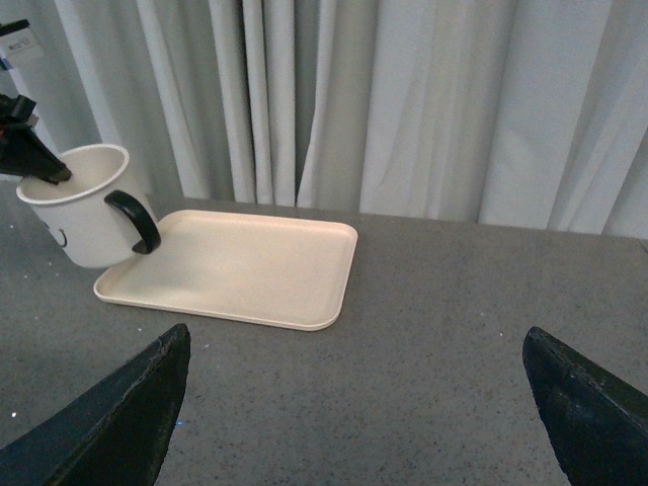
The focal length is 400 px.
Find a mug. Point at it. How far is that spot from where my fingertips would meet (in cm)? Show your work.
Where the fingertips would meet: pixel (356, 338), depth ~ 10.0 cm
Mug: pixel (97, 215), depth ~ 38.3 cm
Forward = object depth - fingertip depth = 38.3 - 10.0 = 28.3 cm
Right of the fingertips ~ -22.5 cm
Down from the fingertips ~ -5.4 cm
Distance = sqrt(forward**2 + right**2 + down**2) = sqrt(28.3**2 + (-22.5)**2 + (-5.4)**2) = 36.6 cm
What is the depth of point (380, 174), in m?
0.62
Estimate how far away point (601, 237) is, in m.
0.61
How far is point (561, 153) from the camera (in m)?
0.53
